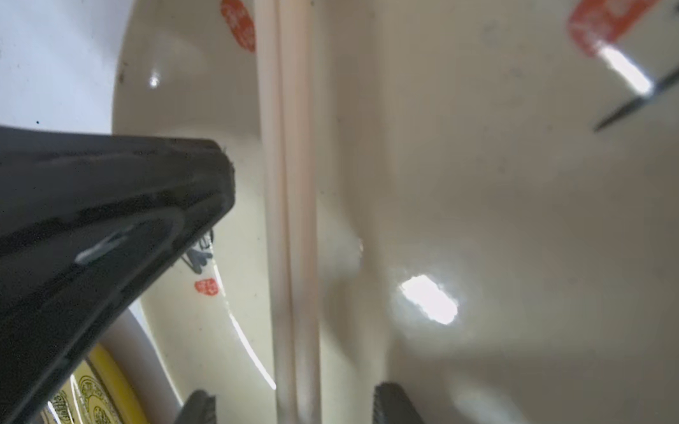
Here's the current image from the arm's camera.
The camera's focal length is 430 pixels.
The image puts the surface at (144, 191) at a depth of 8 cm.
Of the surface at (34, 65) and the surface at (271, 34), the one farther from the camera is the surface at (34, 65).
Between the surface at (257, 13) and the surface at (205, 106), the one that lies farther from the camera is the surface at (205, 106).
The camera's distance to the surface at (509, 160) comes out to 8 cm.
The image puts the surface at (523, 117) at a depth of 7 cm.
